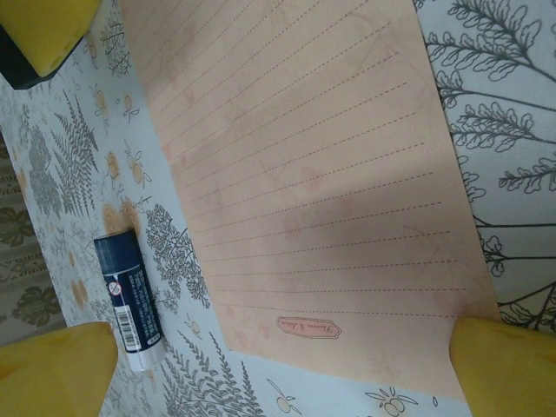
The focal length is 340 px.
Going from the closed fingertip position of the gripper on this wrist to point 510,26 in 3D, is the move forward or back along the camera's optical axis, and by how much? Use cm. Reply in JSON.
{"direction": "back", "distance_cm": 2.4}

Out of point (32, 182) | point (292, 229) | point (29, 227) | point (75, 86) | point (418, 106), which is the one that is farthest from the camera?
point (29, 227)

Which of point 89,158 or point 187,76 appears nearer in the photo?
point 187,76

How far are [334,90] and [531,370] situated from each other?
0.083m

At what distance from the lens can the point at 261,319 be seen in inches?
6.16

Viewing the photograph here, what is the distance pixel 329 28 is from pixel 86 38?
19.4 centimetres

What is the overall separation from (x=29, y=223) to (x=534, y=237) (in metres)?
0.710

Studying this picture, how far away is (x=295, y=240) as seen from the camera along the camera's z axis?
0.128 metres

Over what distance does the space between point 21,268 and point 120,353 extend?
352 millimetres

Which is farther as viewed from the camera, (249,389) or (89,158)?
(89,158)

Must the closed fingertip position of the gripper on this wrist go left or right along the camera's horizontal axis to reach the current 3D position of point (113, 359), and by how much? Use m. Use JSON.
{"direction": "left", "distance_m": 0.048}

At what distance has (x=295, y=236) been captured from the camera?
0.128 metres

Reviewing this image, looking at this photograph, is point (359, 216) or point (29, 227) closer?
point (359, 216)

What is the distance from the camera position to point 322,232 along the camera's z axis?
0.388ft

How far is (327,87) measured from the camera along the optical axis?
103 mm

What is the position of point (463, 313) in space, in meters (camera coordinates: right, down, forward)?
(0.049, 0.028, 0.090)

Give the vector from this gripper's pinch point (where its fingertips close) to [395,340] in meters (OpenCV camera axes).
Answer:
(0.036, 0.007, 0.014)

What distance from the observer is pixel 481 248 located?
83mm

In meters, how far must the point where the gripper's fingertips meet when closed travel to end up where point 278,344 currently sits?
0.064

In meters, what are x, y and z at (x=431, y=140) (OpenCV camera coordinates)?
(0.038, -0.017, 0.086)

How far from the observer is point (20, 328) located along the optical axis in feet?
1.795

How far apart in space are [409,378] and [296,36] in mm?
114

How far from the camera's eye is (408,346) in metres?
0.105

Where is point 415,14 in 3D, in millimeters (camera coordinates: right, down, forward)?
(33, -47, 81)

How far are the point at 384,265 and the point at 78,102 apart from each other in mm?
260

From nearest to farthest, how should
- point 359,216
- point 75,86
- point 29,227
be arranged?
point 359,216, point 75,86, point 29,227

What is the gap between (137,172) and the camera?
21.2 cm
